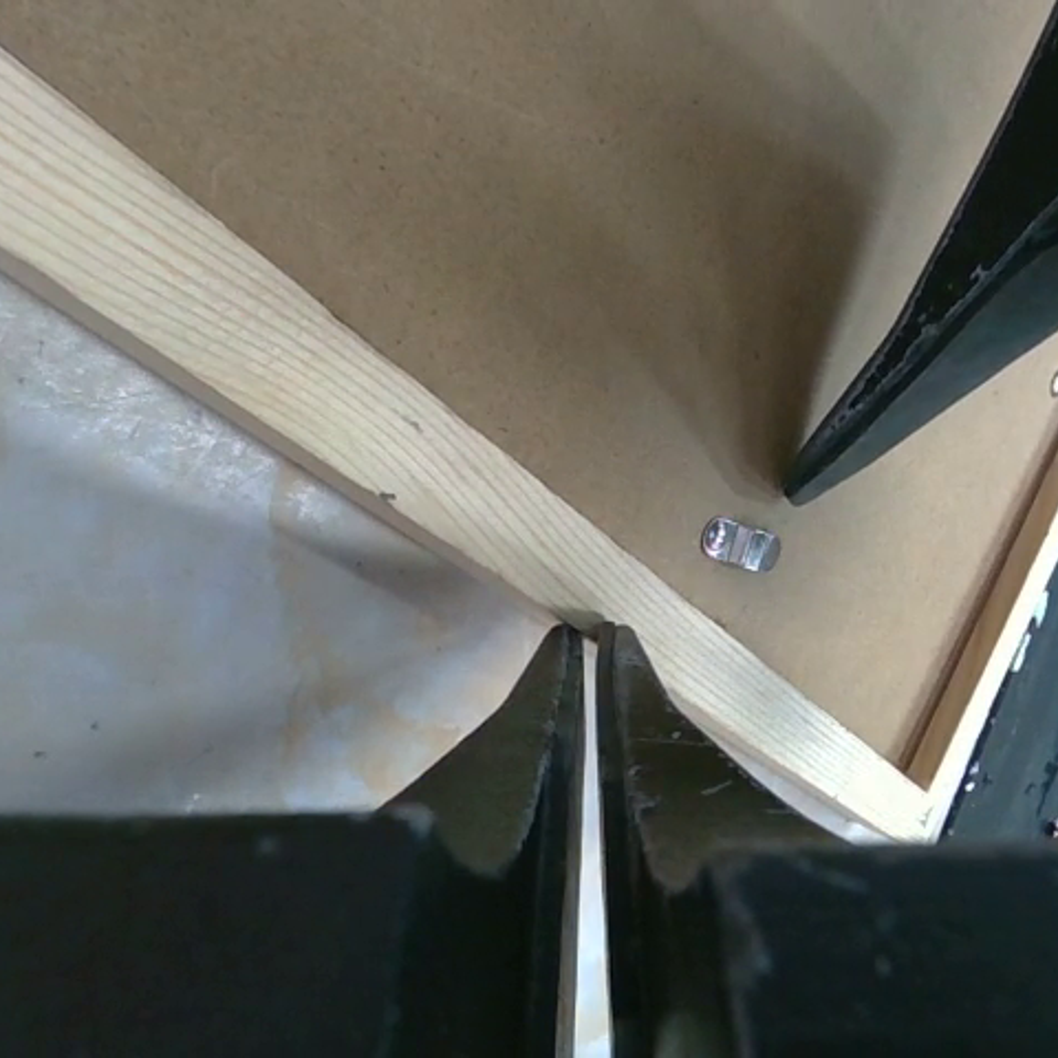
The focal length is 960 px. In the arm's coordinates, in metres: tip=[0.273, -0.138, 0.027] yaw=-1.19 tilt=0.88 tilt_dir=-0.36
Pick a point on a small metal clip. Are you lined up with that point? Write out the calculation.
Small metal clip: pixel (735, 541)
Where the gripper would land if it went straight down: (516, 616)
Error right in the image ≈ 0.043 m
Error up in the image ≈ 0.009 m
Image right, in the arm's axes = (cos(yaw), sin(yaw)) = (cos(-1.19), sin(-1.19)) = (0.372, -0.928)
Image up, in the arm's axes = (-sin(yaw), cos(yaw)) = (0.928, 0.372)
Move = error right · image right + error up · image up = 0.043 · (0.372, -0.928) + 0.009 · (0.928, 0.372) = (0.024, -0.037) m
Target = tip + move = (0.273, -0.138) + (0.024, -0.037) = (0.297, -0.175) m
Distance to move = √(0.024² + (-0.037)²) = 0.044 m
Lined up (within 0.02 m)? 0.044 ≥ 0.02, so no
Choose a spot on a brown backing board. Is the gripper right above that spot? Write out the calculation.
Brown backing board: pixel (605, 197)
Where the gripper would land if it went straight down: (516, 616)
Error right in the image ≈ 0.008 m
Error up in the image ≈ 0.068 m
Image right, in the arm's axes = (cos(yaw), sin(yaw)) = (cos(-1.19), sin(-1.19)) = (0.372, -0.928)
Image up, in the arm's axes = (-sin(yaw), cos(yaw)) = (0.928, 0.372)
Move = error right · image right + error up · image up = 0.008 · (0.372, -0.928) + 0.068 · (0.928, 0.372) = (0.066, 0.018) m
Target = tip + move = (0.273, -0.138) + (0.066, 0.018) = (0.339, -0.120) m
Distance to move = √(0.066² + 0.018²) = 0.068 m
Lined up (within 0.02 m)? 0.068 ≥ 0.02, so no
